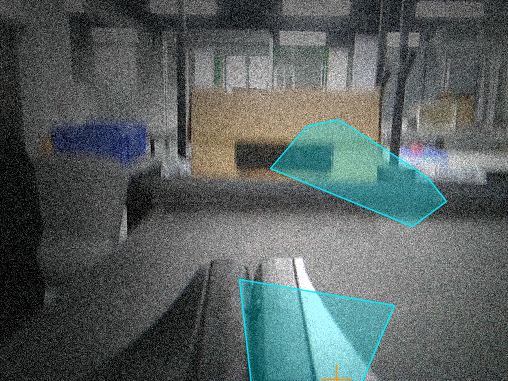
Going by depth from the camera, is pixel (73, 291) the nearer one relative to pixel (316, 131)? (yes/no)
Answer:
Yes
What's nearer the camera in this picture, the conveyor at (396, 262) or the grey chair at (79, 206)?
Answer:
The conveyor
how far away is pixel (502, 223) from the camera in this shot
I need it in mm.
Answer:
866 mm
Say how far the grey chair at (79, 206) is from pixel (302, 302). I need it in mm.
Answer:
1192 mm
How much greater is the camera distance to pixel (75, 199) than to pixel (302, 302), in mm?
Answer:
1082 mm
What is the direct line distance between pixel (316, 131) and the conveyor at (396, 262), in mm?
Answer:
380 mm
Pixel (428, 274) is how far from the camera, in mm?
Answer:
607 mm
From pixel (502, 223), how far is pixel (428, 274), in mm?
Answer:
386 mm
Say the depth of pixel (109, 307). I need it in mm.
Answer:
498 mm
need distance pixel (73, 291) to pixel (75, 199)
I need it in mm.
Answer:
690 mm
